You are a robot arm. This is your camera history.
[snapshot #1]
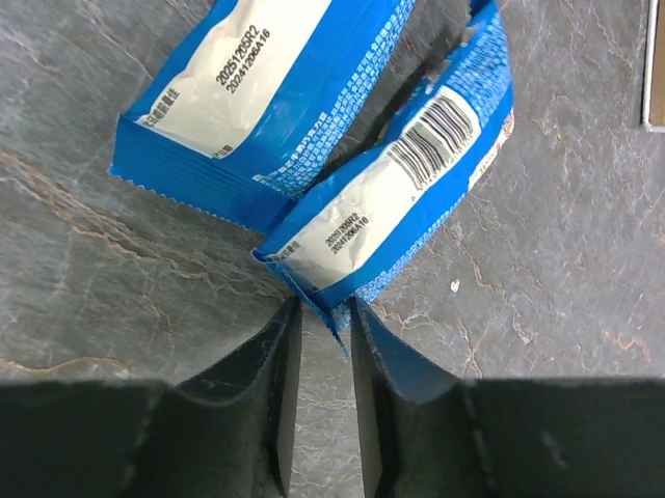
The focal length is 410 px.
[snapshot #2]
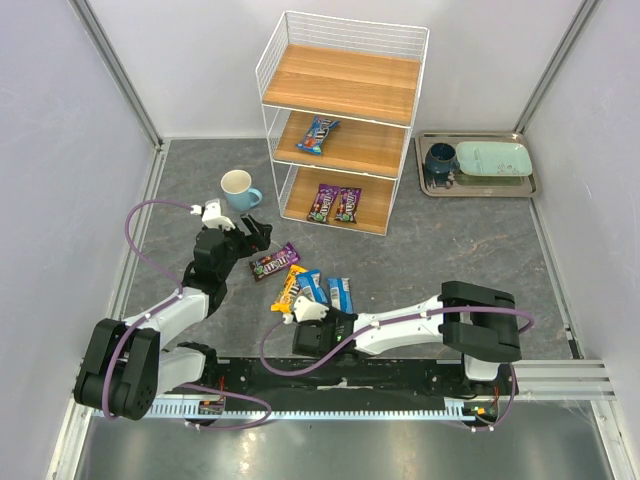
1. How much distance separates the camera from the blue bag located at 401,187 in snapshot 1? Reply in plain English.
From where the picture was taken, the blue bag located at 401,187 in snapshot 1 is about 12.5 cm away.
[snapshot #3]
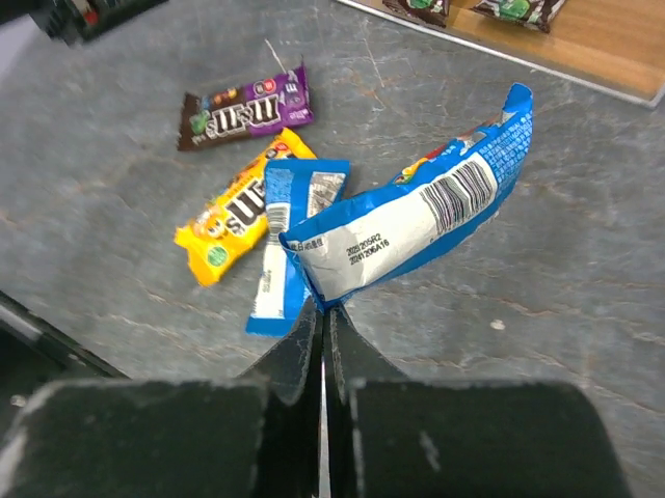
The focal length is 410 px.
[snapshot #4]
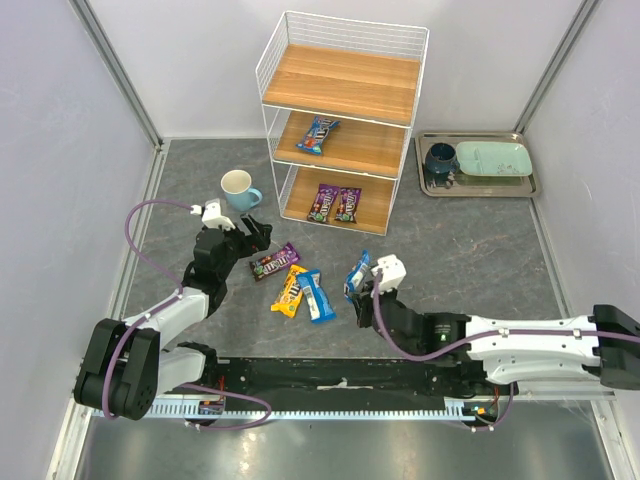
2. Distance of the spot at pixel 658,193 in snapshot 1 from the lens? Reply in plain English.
From the look of it, the spot at pixel 658,193 in snapshot 1 is 32.5 cm from the camera.
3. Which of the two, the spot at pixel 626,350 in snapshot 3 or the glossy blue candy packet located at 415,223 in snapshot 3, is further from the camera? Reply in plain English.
Between the spot at pixel 626,350 in snapshot 3 and the glossy blue candy packet located at 415,223 in snapshot 3, the one lying at greater depth is the spot at pixel 626,350 in snapshot 3.
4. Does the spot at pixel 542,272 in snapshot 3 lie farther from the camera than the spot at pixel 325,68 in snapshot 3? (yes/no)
no
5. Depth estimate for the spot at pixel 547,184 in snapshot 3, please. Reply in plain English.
From where the picture was taken, the spot at pixel 547,184 in snapshot 3 is about 28.0 cm away.
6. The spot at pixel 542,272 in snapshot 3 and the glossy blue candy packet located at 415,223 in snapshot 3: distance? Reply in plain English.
In the real scene, the spot at pixel 542,272 in snapshot 3 and the glossy blue candy packet located at 415,223 in snapshot 3 are separated by 17.6 cm, point to point.
